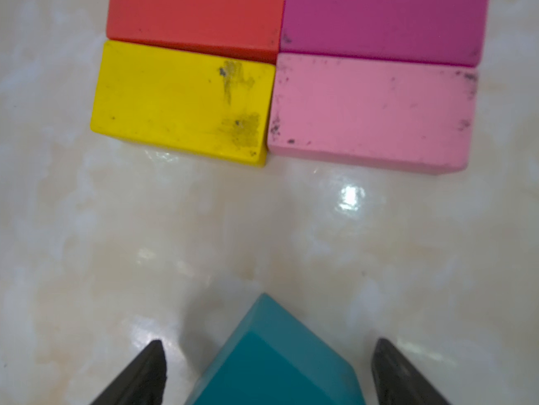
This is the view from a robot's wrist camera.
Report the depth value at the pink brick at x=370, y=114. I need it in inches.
Roughly 3.4 in
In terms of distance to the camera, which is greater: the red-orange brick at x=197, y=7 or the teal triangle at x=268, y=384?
The red-orange brick
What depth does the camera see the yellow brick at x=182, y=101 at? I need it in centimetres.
Roughly 9.2 cm
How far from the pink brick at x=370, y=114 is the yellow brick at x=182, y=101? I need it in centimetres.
Roughly 6.1 cm
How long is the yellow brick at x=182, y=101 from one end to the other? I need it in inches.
Roughly 2.4 in
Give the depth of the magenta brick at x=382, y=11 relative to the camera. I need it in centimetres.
Roughly 8.5 cm
